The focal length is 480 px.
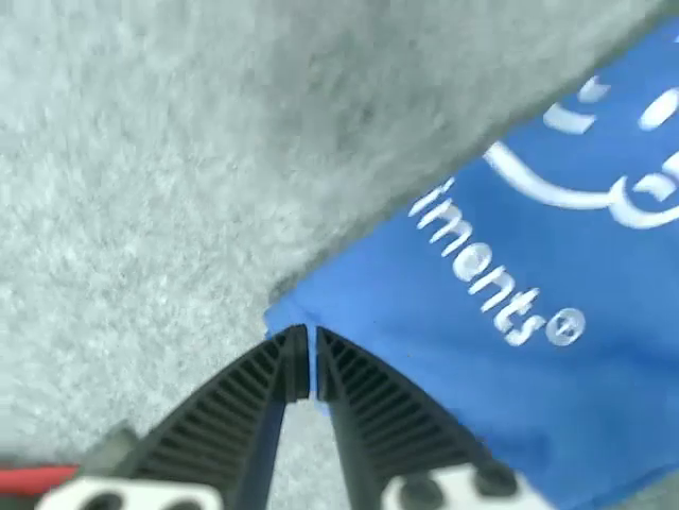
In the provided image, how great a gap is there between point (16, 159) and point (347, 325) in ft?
0.557

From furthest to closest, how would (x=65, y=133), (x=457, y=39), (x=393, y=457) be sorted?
(x=65, y=133) → (x=457, y=39) → (x=393, y=457)

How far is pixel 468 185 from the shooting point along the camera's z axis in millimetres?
192

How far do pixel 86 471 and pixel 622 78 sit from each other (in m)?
0.289

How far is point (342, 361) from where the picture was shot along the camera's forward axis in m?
0.119

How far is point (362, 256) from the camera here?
20.4cm

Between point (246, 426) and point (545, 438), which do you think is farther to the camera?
point (545, 438)

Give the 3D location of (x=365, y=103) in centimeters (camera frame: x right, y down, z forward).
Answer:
(1.1, -6.1, 19.3)

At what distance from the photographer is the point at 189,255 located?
0.216 m

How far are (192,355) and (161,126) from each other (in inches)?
4.09

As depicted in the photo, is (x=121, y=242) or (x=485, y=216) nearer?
(x=485, y=216)

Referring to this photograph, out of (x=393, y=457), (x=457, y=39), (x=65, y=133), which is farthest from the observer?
(x=65, y=133)

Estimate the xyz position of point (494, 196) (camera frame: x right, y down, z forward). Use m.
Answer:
(0.063, -0.024, 0.192)

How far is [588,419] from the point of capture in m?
0.202

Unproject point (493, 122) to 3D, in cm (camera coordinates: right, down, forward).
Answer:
(6.1, -5.2, 18.7)

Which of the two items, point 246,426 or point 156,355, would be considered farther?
point 156,355

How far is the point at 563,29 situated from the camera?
177mm

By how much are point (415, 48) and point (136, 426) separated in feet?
0.702

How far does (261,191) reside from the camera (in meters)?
0.206

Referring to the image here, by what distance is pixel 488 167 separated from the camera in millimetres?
190

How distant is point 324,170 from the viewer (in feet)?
0.657

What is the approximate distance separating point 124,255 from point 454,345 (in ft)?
0.504

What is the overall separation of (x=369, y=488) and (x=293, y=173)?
143 mm
